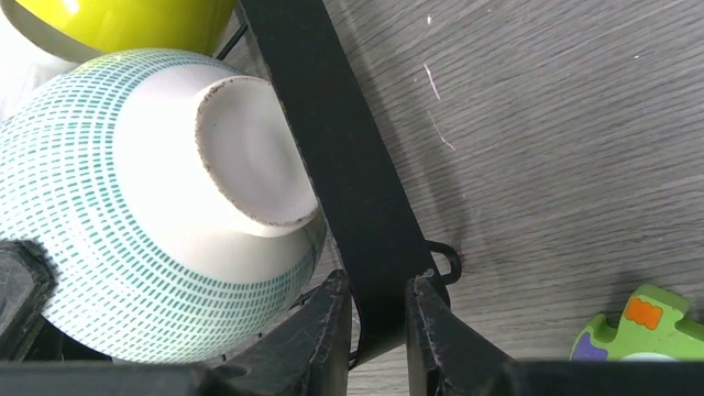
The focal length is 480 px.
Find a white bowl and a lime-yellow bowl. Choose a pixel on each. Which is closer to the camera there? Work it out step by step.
White bowl: at (145, 174), depth ≈ 12.7 cm
Lime-yellow bowl: at (123, 3), depth ≈ 17.1 cm
Depths: 12.7 < 17.1
Answer: white bowl
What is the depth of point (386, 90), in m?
0.208
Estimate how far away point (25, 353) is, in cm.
14.7
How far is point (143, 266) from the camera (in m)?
0.128
